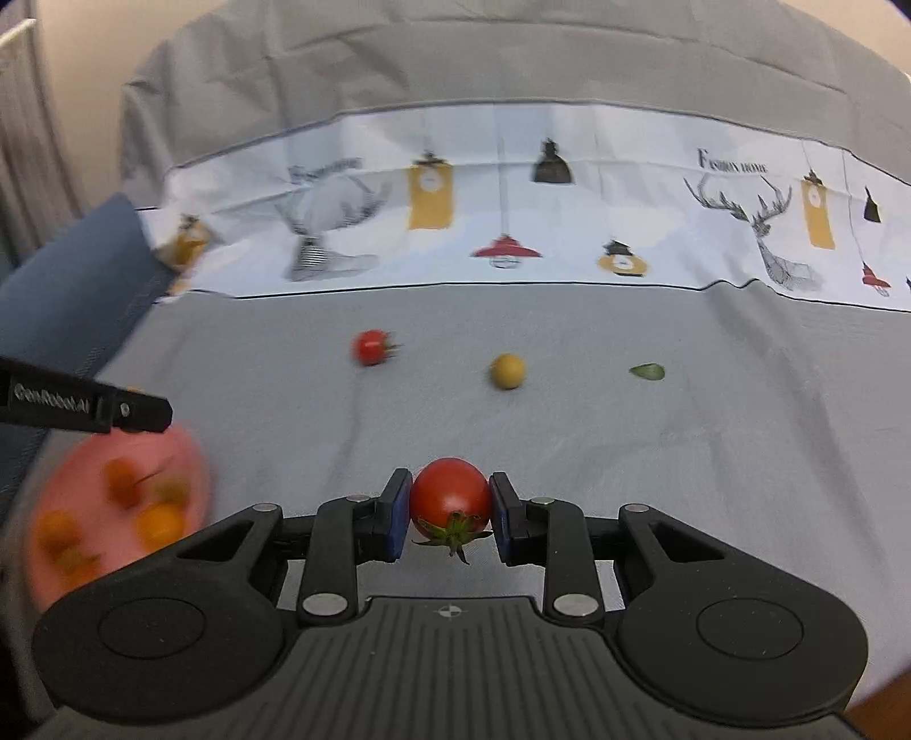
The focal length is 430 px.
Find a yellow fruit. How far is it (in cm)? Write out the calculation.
Position in the image: (507, 370)
Edge pixels: (489, 372), (526, 372)
Apparent span = 526 − 489 = 37 px
Actual span ≈ 2.9 cm
Distance from the camera = focal length × actual span / apparent span = 430 × 2.9 / 37 = 33.7 cm
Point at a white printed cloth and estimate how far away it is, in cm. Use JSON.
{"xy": [513, 217], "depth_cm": 52.7}
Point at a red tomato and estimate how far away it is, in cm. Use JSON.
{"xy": [451, 496], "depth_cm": 12.4}
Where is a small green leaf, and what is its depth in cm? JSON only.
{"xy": [648, 372], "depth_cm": 33.0}
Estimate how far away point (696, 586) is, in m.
0.056
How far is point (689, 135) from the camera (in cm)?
47.9
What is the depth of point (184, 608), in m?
0.049
